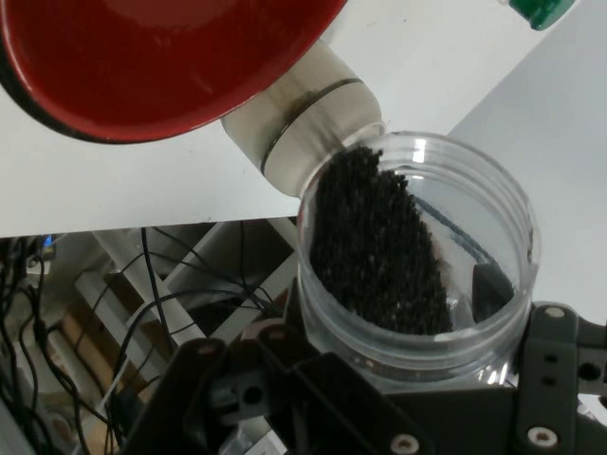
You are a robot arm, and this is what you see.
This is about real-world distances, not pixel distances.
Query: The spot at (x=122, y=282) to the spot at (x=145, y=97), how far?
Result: approx 1527 mm
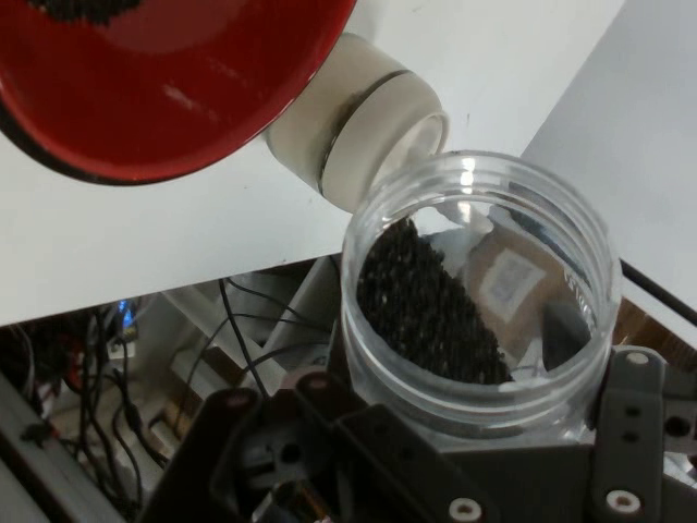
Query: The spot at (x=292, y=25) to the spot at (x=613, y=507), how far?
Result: approx 219 mm
